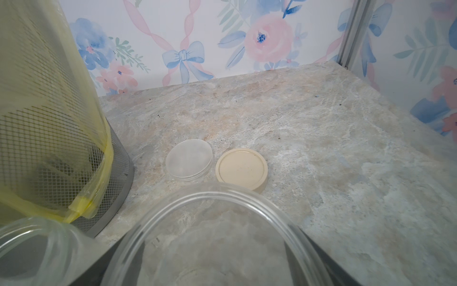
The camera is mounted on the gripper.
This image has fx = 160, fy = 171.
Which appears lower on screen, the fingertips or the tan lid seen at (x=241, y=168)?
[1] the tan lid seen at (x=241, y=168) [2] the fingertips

2

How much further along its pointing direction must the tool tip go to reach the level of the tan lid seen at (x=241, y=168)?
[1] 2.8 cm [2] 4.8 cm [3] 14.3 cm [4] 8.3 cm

3

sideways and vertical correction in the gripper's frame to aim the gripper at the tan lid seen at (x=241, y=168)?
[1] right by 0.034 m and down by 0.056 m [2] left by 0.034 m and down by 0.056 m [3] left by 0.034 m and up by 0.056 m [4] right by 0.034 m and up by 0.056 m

1

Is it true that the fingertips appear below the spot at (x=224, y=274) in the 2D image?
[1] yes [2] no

2

